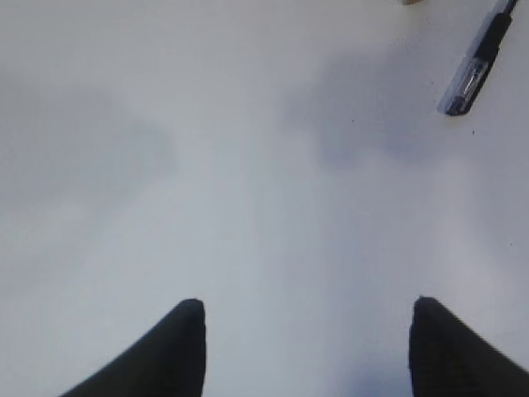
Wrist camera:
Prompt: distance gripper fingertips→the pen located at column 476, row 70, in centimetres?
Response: 22.6

